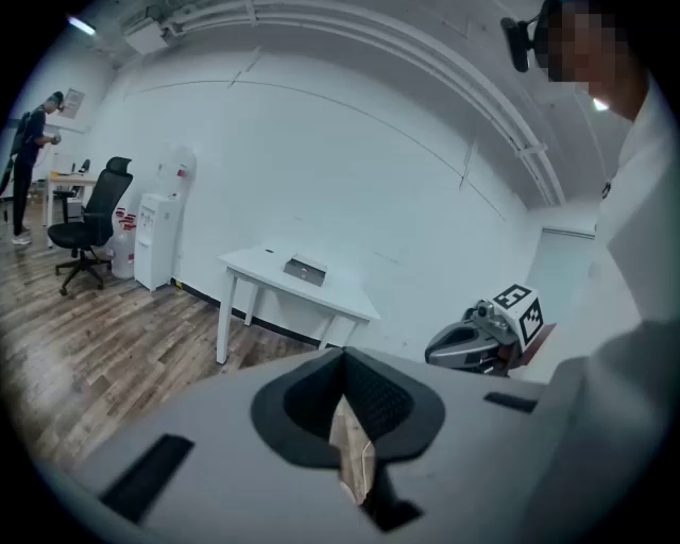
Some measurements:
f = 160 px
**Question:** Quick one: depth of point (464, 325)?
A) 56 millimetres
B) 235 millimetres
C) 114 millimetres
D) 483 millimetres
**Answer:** B

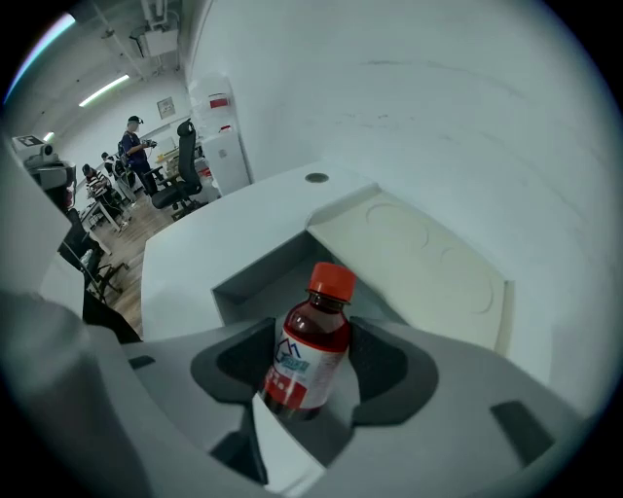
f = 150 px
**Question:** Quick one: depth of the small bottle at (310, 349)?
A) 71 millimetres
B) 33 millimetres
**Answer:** A

